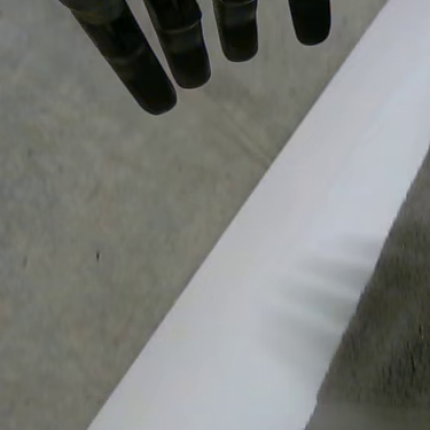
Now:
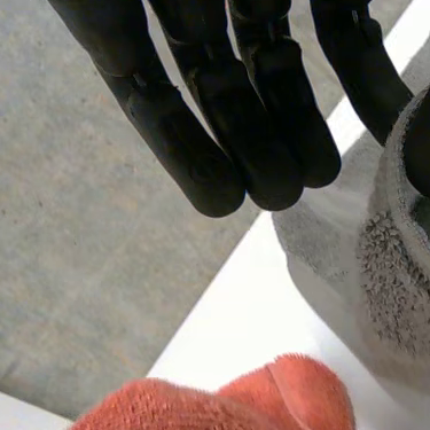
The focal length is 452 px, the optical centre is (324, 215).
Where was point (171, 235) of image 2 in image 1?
[47, 356]
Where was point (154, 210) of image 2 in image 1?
[23, 327]
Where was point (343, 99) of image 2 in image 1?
[264, 177]
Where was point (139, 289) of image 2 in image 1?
[1, 429]
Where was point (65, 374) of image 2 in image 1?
out of view
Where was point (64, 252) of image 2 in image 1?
out of view
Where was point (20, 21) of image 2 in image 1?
out of view
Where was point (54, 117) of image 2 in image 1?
out of view
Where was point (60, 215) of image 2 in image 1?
out of view
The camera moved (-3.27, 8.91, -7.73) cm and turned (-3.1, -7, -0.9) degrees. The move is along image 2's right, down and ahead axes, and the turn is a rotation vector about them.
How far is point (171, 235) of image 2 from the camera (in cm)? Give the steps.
In image 1: (47, 356)
Lens distortion: small
With the camera's turn undone = (47, 356) rotated by (3.1, 7, 0.9) degrees = (119, 318)
Disparity in y = 318 - 235 = 83 px
Pixels from centre = 318 - 215 = 103 px
Depth = (focal length * move down - pixels from centre * move ahead) / disparity = (452 * 8.91 - 103 * (-7.73)) / 83 = (4027.32 - (-796.19)) / 83 = 4823.51 / 83 = 58.1 cm
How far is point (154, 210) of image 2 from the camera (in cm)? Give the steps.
In image 1: (23, 327)
Lens distortion: small
With the camera's turn undone = (23, 327) rotated by (3.1, 7, 0.9) degrees = (98, 291)
Disparity in y = 291 - 210 = 81 px
Pixels from centre = 291 - 215 = 76 px
Depth = (focal length * move down - pixels from centre * move ahead) / disparity = (452 * 8.91 - 76 * (-7.73)) / 81 = (4027.32 - (-587.48)) / 81 = 4614.8 / 81 = 57.0 cm
